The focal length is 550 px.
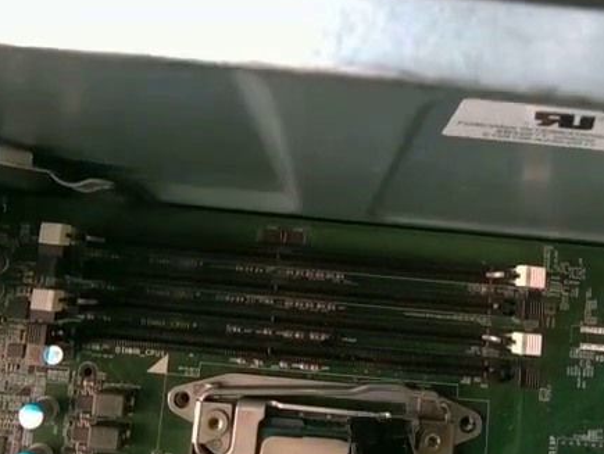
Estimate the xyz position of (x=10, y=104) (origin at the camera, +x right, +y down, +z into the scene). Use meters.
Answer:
(-0.057, -0.024, 0.111)

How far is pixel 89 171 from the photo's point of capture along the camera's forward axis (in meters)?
0.166

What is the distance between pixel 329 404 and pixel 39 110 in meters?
0.119

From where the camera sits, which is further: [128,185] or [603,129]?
[128,185]

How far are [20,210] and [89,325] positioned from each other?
0.153ft

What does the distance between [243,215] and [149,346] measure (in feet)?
0.173

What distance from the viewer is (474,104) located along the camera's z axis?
71mm

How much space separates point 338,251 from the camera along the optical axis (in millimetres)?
185

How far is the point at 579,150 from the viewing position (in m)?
0.086

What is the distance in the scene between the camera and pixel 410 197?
14.0cm

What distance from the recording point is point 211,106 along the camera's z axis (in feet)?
0.322

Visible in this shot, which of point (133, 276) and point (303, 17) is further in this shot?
point (133, 276)

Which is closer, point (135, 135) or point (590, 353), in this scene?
point (135, 135)

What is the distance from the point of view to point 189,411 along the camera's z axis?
18.1cm

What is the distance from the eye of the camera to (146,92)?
0.096m

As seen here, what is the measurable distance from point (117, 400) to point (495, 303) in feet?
0.408

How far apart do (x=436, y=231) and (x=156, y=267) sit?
0.094 m

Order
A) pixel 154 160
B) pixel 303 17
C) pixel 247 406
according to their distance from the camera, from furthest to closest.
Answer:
pixel 247 406 → pixel 154 160 → pixel 303 17

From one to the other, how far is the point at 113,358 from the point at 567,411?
0.151 metres

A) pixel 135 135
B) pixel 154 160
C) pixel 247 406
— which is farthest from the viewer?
pixel 247 406

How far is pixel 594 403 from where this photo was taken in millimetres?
176

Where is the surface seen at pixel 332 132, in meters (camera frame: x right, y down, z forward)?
(0.005, -0.016, 0.091)

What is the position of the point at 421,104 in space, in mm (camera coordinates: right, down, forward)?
(16, -16, 73)
